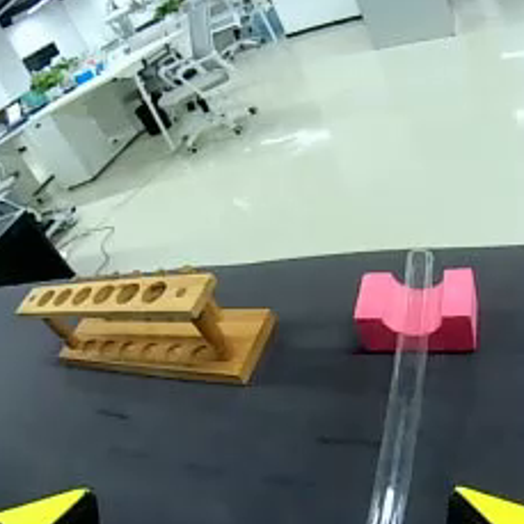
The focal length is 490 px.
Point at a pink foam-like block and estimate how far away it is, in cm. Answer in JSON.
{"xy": [449, 330], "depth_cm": 30.1}
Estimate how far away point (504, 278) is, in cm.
34.1
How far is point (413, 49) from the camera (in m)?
3.148
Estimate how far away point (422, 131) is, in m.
2.193
